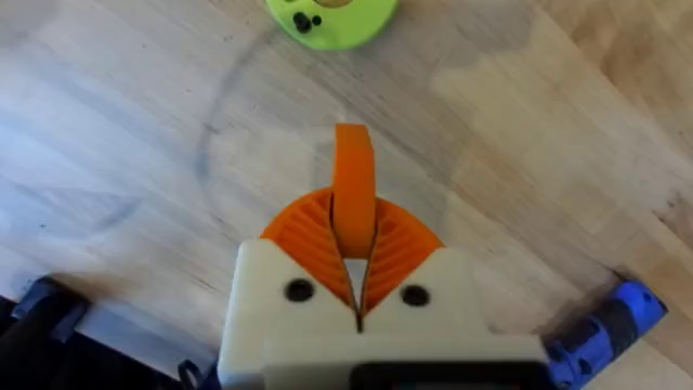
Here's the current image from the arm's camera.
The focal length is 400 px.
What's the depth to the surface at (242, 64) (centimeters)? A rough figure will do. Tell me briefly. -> From the viewpoint of this photo, the surface at (242, 64) is 28 centimetres away.
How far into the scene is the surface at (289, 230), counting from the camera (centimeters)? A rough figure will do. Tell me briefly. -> The surface at (289, 230) is at a depth of 17 centimetres.
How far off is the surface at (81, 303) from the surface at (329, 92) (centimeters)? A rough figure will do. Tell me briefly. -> Measured point to point, the surface at (329, 92) and the surface at (81, 303) are 29 centimetres apart.
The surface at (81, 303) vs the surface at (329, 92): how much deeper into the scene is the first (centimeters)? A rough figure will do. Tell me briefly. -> In this image, the surface at (81, 303) is behind the surface at (329, 92) by roughly 6 centimetres.
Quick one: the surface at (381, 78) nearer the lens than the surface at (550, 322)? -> Yes.
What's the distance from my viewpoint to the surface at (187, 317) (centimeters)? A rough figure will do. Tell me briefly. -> The surface at (187, 317) lies at roughly 36 centimetres from the camera.
